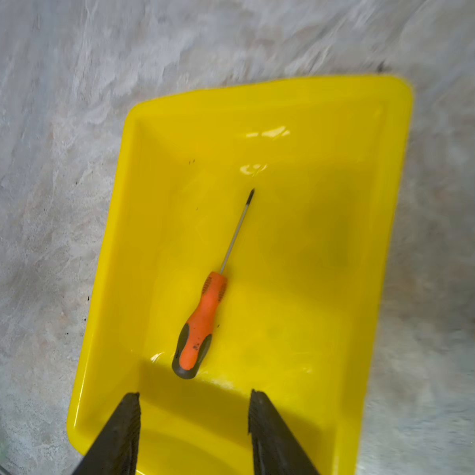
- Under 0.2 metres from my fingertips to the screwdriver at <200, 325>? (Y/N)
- Y
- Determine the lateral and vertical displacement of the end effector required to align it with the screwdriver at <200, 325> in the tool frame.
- 0.004 metres to the right, 0.067 metres down
